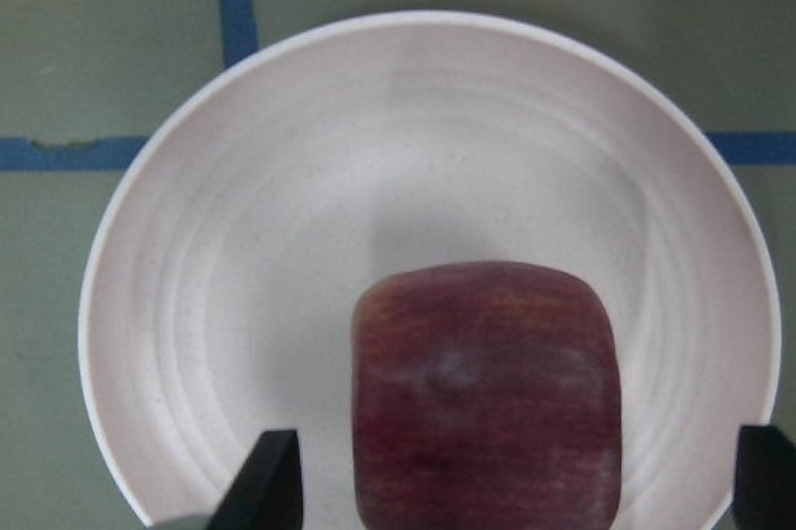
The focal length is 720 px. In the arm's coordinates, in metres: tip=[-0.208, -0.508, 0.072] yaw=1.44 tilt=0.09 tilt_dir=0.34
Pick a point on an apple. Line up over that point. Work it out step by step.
Apple: at (487, 411)
Where the gripper would land: (515, 446)
Error right in the picture ≈ -0.006 m
Error up in the picture ≈ 0.010 m
Picture right, in the arm's axes = (cos(yaw), sin(yaw)) = (cos(1.44), sin(1.44)) = (0.130, 0.991)
Picture up, in the arm's axes = (-sin(yaw), cos(yaw)) = (-0.991, 0.130)
Move = error right * picture right + error up * picture up = -0.006 * (0.130, 0.991) + 0.010 * (-0.991, 0.130) = (-0.011, -0.005) m
Target = tip + move = (-0.208, -0.508) + (-0.011, -0.005) = (-0.219, -0.513) m
Length of the move = sqrt((-0.011)^2 + (-0.005)^2) = 0.012 m
Lined up before moving (within 0.02 m)? 0.012 < 0.02, so yes
